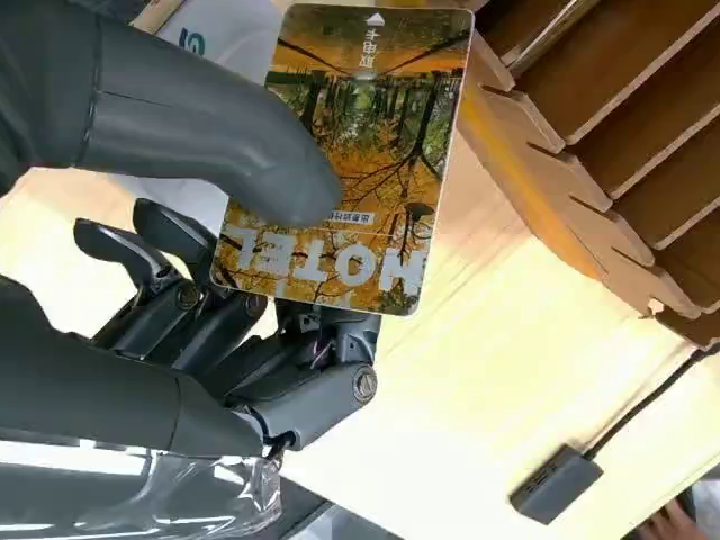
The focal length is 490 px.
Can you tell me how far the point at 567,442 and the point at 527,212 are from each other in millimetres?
237

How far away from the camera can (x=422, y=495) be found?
36.6cm

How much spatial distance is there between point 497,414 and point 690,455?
0.870ft

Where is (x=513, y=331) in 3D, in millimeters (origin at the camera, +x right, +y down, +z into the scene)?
(96, 39, 313)

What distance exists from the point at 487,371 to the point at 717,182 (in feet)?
0.596

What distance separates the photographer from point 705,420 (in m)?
0.457

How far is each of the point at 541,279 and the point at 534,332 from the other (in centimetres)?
4.1

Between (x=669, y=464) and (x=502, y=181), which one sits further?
(x=669, y=464)

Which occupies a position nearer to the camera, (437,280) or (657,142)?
(657,142)

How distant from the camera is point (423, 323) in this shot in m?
0.282

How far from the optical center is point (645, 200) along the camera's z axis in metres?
0.192

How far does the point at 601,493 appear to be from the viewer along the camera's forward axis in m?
0.452

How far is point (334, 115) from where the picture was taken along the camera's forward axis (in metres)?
0.124

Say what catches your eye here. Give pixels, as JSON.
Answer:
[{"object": "hotel card", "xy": [344, 152]}]

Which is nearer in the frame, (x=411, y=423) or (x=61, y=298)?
(x=61, y=298)

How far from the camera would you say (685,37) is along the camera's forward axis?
0.523 ft

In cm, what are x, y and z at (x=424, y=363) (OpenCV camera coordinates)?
(3.9, 5.7, 29.8)

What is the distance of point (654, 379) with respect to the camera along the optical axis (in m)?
0.393
